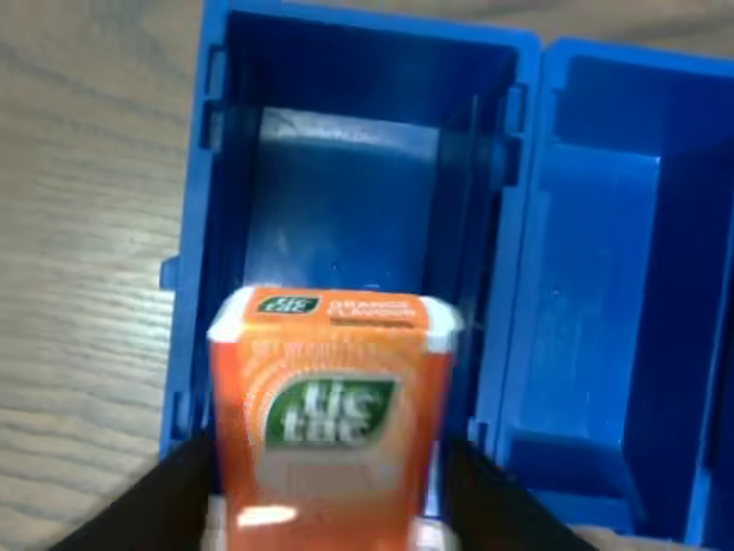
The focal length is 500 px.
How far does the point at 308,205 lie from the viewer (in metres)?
0.22

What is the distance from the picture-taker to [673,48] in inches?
9.34

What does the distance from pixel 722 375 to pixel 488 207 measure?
0.370 feet

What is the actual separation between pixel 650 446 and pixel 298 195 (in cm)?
18.2

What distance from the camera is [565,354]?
0.757 feet

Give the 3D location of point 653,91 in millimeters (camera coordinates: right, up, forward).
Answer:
(91, 59, 166)

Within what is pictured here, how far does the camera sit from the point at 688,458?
0.644 ft

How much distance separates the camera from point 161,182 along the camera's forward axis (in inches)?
8.42

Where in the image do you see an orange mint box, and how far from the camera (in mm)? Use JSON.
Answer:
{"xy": [334, 404], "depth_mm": 79}

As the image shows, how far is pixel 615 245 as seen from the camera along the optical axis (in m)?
0.23

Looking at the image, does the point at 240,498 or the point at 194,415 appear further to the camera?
the point at 194,415

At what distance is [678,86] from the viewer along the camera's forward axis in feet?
0.53

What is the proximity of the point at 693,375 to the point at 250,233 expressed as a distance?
0.606 ft

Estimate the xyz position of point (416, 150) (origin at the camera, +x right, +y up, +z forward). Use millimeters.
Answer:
(21, 55, 222)

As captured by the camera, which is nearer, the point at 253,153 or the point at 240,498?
the point at 240,498

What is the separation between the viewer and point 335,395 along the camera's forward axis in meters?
0.08

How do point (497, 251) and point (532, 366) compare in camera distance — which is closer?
point (497, 251)

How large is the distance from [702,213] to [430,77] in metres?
0.12
